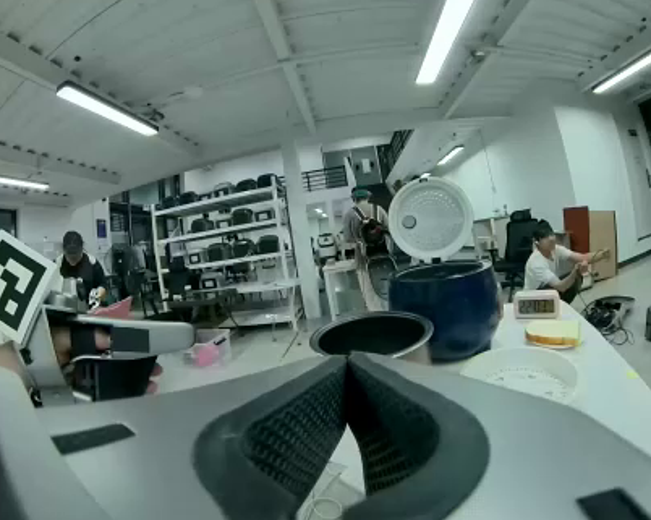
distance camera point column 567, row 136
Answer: 2.0 metres from the camera.
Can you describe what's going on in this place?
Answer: This looks like a workshop or lab with bright strip lights, white shelves full of dark items, and people busy in the background. In front, a dark gripper faces a white table holding a blue cooker with an open lid, a metal pot, a small digital clock or timer, and a white basket. A black-and-white square marker is visible at the left edge.
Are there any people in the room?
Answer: Yes, a few people can be seen around the room.
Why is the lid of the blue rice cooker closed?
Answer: It isn't closed; the blue cooker's white lid is standing open.
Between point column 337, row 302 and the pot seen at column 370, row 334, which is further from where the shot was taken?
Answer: I think point column 337, row 302.
